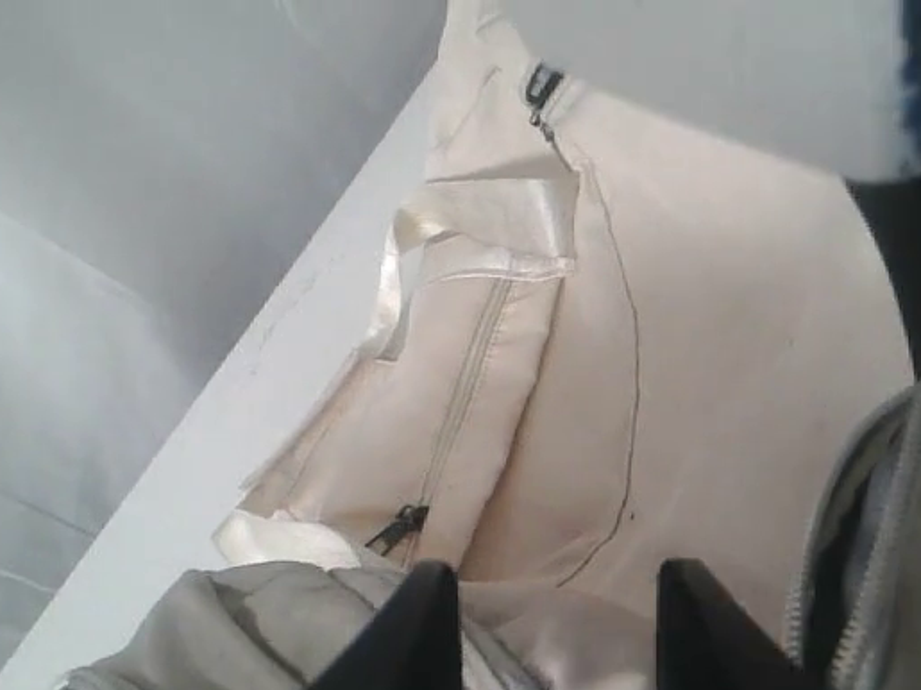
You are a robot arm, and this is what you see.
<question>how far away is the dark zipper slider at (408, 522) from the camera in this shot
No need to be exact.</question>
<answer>About 0.43 meters.</answer>
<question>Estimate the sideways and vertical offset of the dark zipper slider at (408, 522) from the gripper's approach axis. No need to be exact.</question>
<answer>Left by 0.07 meters, then down by 0.14 meters.</answer>
